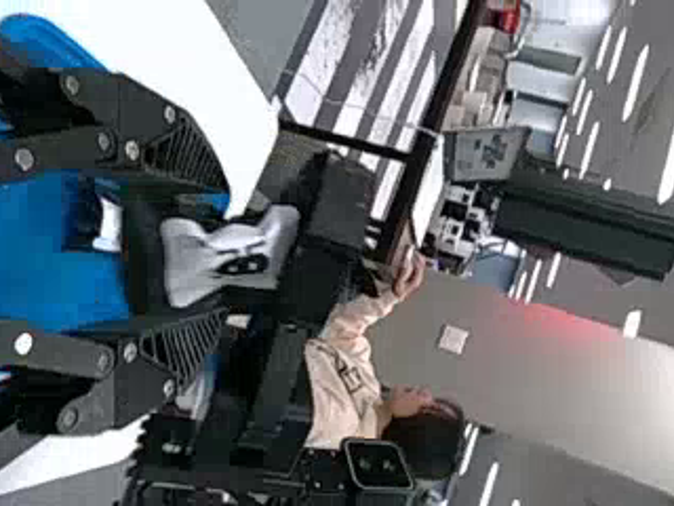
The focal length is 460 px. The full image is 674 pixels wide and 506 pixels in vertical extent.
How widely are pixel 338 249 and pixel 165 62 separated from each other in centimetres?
44.1

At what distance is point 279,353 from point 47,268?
39.0 cm

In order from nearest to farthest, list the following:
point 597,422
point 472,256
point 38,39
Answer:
point 38,39 → point 597,422 → point 472,256

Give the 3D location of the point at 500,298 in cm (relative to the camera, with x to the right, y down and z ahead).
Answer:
(85.3, 23.6, 231.8)

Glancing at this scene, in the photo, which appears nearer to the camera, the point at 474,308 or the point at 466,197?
the point at 474,308

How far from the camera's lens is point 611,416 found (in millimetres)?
1990

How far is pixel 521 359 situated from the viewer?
2194mm

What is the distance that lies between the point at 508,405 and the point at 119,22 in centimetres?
221.3

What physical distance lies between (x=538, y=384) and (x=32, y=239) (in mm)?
2204

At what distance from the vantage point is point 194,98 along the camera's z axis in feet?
1.946

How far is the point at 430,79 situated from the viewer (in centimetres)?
503.5

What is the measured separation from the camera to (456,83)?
125.9cm

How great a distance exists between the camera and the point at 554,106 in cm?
994.7

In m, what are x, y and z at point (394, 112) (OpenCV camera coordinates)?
(0.535, -1.282, 4.127)

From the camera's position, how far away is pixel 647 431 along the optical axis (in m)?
1.925

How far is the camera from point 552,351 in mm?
2156

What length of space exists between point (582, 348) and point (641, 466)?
550 mm

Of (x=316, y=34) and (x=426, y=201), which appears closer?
(x=426, y=201)

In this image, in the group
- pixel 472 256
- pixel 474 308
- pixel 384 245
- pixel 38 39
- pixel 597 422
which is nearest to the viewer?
pixel 38 39

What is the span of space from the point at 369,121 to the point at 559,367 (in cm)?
230.6

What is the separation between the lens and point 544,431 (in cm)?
206.7

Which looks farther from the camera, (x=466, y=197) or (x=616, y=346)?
(x=466, y=197)

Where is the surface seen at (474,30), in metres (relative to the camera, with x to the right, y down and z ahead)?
(0.406, -0.654, 1.302)
